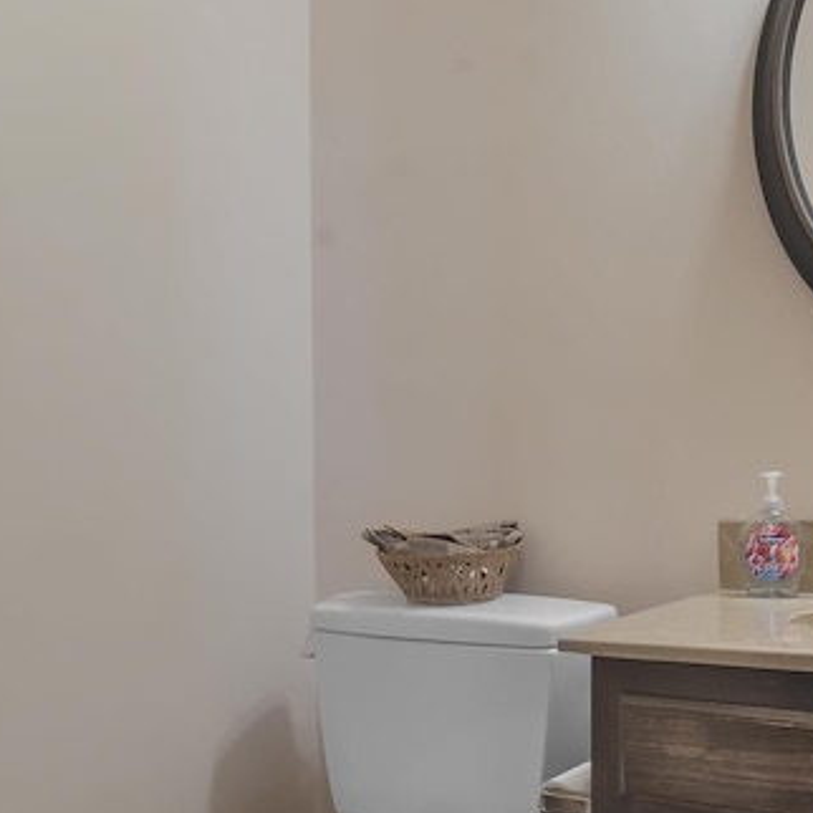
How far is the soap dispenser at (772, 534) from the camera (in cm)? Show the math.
Endpoints: (773, 471), (772, 597)
Actual size ≈ 18.1 cm
Apparent size = sqrt((773 - 772)^2 + (597 - 471)^2) = 126 px
Focal length ≈ 1020 px
Depth = focal length * actual size / apparent size = 1020 * 18.1 / 126 = 146.5 cm
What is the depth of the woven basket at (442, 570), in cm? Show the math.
Endpoints: (364, 541), (523, 536)
Actual size ≈ 24.4 cm
Apparent size = sqrt((523 - 364)^2 + (541 - 536)^2) = 159 px
Depth = focal length * actual size / apparent size = 1020 * 24.4 / 159 = 156.5 cm
